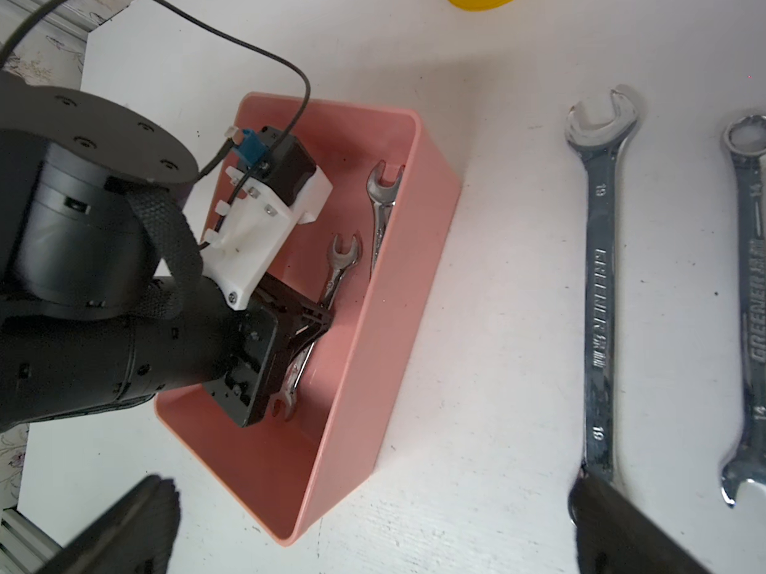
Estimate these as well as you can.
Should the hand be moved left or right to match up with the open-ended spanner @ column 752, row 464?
right
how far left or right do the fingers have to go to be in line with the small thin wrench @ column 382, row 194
right by 15mm
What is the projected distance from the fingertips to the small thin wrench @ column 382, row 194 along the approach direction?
240mm
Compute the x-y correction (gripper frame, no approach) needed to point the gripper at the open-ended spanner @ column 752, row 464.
right by 178mm, then down by 73mm
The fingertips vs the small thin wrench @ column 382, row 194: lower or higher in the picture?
lower
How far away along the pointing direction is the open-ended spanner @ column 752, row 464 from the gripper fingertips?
70mm
